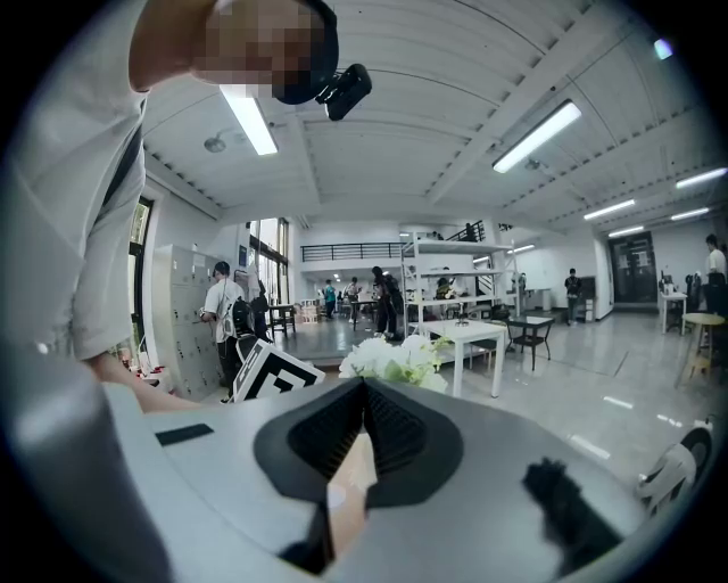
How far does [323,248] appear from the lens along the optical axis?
4.636 m

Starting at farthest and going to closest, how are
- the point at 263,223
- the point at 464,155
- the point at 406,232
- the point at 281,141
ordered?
the point at 406,232, the point at 263,223, the point at 464,155, the point at 281,141

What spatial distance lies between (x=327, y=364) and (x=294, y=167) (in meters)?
2.838

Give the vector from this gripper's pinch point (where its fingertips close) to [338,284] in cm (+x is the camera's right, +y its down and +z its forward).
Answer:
(-76.8, -27.7, 478.5)

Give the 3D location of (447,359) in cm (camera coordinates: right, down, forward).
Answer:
(125.8, 103.1, 238.4)

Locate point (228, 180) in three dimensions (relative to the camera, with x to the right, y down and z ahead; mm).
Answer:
(-1985, -1613, 1828)

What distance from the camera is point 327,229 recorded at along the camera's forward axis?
4598 millimetres

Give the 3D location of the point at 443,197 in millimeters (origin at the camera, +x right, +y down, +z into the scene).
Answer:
(1488, -1807, 2884)

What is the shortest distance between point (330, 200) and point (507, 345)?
13.317 feet

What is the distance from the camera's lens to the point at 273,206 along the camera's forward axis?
2.574 meters

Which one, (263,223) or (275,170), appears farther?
(263,223)

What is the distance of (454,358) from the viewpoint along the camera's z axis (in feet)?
7.721

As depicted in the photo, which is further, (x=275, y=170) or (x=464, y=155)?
(x=275, y=170)

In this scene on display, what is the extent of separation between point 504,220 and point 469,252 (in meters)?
1.484

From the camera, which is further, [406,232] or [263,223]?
[406,232]

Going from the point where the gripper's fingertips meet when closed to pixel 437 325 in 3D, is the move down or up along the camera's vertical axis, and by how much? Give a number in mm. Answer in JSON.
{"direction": "down", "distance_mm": 370}

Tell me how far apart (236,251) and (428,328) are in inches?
157.07

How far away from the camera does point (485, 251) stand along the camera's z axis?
8.980 feet

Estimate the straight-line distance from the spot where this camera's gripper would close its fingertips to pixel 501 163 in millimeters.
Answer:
2503

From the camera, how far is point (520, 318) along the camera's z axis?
2206 mm

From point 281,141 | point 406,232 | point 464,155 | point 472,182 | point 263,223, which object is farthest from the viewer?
point 406,232

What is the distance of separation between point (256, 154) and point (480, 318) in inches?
157.47

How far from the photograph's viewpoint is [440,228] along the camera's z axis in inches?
197.31

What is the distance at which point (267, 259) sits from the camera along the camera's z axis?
13.708 feet

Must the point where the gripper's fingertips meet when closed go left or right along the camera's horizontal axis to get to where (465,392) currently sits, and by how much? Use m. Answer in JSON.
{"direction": "right", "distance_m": 1.188}

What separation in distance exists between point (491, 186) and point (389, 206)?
6.256 feet

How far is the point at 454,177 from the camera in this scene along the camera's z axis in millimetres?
1985
